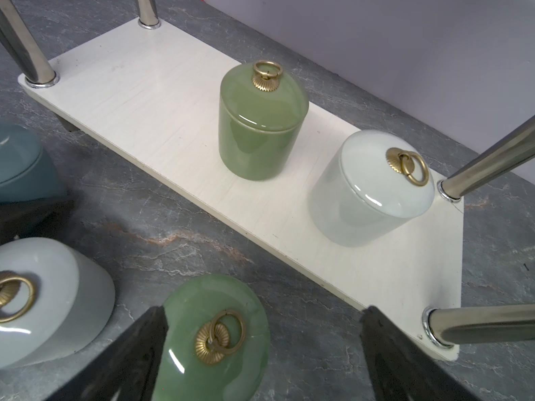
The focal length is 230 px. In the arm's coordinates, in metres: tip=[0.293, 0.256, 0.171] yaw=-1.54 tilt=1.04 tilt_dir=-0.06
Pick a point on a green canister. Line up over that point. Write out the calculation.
Green canister: pixel (264, 99)
Where the gripper would land: (245, 330)
Offset right in the picture ≈ 0.001 m
Offset up in the picture ≈ 0.141 m
Picture right, in the arm's axes = (cos(yaw), sin(yaw)) = (cos(-1.54), sin(-1.54)) = (0.031, -1.000)
Picture up, in the arm's axes = (-sin(yaw), cos(yaw)) = (1.000, 0.031)
Move = offset right * picture right + offset up * picture up = 0.001 * (0.031, -1.000) + 0.141 * (1.000, 0.031) = (0.141, 0.003) m
Target = tip + move = (0.293, 0.256) + (0.141, 0.003) = (0.434, 0.259) m
Length of the move = sqrt(0.141^2 + 0.003^2) = 0.141 m
Lined up to begin with (within 0.02 m)? 0.141 >= 0.02, so no
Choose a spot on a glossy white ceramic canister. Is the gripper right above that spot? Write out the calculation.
Glossy white ceramic canister: pixel (368, 194)
Where the gripper would land: (245, 330)
Offset right in the picture ≈ 0.076 m
Offset up in the picture ≈ 0.077 m
Picture right, in the arm's axes = (cos(yaw), sin(yaw)) = (cos(-1.54), sin(-1.54)) = (0.031, -1.000)
Picture up, in the arm's axes = (-sin(yaw), cos(yaw)) = (1.000, 0.031)
Move = offset right * picture right + offset up * picture up = 0.076 * (0.031, -1.000) + 0.077 * (1.000, 0.031) = (0.079, -0.074) m
Target = tip + move = (0.293, 0.256) + (0.079, -0.074) = (0.372, 0.182) m
Length of the move = sqrt(0.079^2 + (-0.074)^2) = 0.108 m
Lined up (within 0.02 m)? 0.108 >= 0.02, so no
